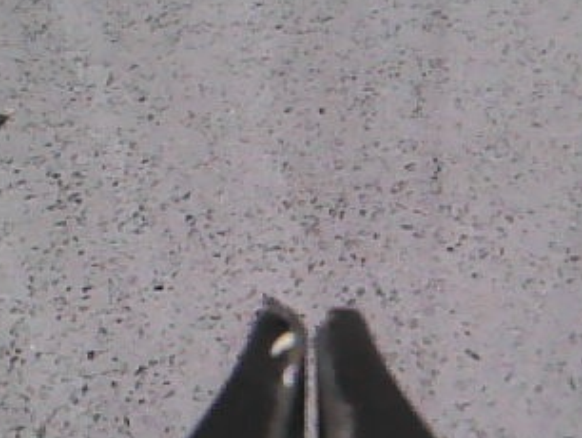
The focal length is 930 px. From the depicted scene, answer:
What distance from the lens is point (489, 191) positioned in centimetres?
28.6

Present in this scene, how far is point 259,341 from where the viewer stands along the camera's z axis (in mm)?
104

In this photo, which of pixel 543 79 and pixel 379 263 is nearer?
pixel 379 263

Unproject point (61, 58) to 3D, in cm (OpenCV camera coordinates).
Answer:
(-8.6, -6.0, 34.7)

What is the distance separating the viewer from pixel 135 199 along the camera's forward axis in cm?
29.6

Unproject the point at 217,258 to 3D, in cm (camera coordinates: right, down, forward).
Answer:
(-2.2, 1.1, 27.8)

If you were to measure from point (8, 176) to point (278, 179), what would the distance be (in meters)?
0.089

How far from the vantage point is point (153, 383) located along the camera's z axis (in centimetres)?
25.1

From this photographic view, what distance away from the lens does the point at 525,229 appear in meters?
0.276

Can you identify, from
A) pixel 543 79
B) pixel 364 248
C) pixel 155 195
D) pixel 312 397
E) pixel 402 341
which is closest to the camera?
pixel 312 397

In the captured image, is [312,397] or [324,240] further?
[324,240]

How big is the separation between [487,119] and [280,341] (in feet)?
0.723

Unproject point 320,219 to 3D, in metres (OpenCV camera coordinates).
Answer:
(0.009, 0.000, 0.284)

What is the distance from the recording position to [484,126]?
1.003 feet

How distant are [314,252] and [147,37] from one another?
12.6 centimetres

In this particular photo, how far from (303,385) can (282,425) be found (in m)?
0.011

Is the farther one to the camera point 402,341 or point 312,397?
point 402,341

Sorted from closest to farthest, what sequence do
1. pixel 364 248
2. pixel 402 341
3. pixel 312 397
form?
pixel 312 397, pixel 402 341, pixel 364 248

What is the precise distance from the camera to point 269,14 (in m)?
0.356

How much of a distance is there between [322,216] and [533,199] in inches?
2.54

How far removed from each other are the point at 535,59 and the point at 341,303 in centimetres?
12.5

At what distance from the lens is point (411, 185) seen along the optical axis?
0.954 ft

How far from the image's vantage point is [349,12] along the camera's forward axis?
0.354 m
